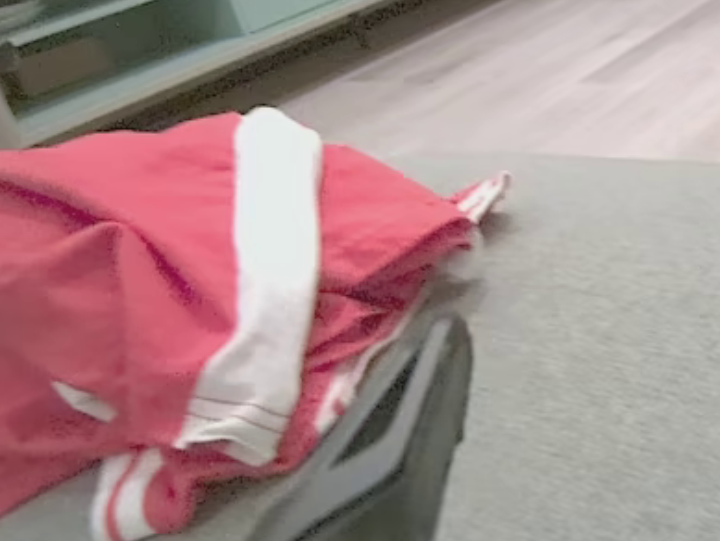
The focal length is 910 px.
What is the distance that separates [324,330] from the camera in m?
0.332

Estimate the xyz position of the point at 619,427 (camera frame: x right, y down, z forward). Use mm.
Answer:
(72, 45, 253)

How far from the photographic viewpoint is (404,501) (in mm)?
88

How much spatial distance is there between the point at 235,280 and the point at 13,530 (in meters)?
0.108

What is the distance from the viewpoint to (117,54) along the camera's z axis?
2.290 meters

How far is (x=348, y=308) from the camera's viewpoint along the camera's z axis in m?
0.341

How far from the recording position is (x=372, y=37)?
280.4cm

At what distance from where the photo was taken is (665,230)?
358 mm

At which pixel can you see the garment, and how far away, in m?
(158, 267), 0.322 m

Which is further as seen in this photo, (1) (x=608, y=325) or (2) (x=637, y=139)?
(2) (x=637, y=139)

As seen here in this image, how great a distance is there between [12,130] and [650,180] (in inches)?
71.08

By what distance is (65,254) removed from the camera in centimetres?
32.3

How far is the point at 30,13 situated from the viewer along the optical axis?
2121 mm

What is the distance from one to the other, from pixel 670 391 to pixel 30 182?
229 mm

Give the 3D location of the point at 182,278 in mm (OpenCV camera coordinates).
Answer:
(-53, 3, 318)

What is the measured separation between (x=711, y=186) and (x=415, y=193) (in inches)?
5.45
